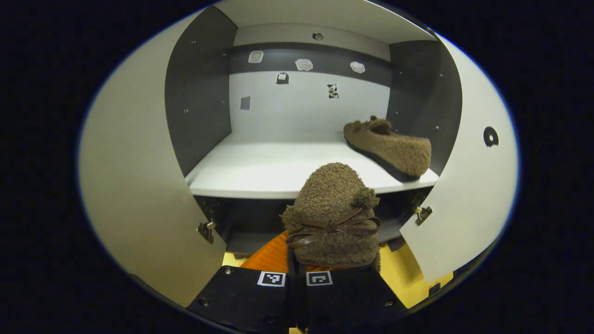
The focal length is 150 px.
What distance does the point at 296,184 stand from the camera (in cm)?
19.8

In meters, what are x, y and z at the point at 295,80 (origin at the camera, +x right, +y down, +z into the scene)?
(-0.007, -0.271, 0.332)

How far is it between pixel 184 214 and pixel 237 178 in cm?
10.3

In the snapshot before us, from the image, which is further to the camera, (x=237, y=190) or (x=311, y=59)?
(x=311, y=59)

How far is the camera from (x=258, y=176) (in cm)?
21.2

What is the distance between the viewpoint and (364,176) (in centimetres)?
22.0

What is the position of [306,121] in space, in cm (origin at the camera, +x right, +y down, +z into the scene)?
(2.3, -15.8, 40.6)

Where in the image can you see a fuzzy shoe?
(333, 214)

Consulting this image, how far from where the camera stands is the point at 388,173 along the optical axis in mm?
224

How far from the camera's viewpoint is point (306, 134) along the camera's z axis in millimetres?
390

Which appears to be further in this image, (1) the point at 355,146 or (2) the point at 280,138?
(2) the point at 280,138

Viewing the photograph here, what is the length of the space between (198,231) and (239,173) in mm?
133

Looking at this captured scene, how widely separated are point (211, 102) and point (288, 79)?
20.9 centimetres

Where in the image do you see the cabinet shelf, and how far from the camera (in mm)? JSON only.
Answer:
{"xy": [260, 169], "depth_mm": 229}

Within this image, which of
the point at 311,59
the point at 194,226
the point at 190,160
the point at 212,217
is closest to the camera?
the point at 194,226

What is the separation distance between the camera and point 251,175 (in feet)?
0.705

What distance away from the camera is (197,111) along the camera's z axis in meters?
0.203

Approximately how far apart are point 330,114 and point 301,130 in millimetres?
99

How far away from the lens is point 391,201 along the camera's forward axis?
1.241ft
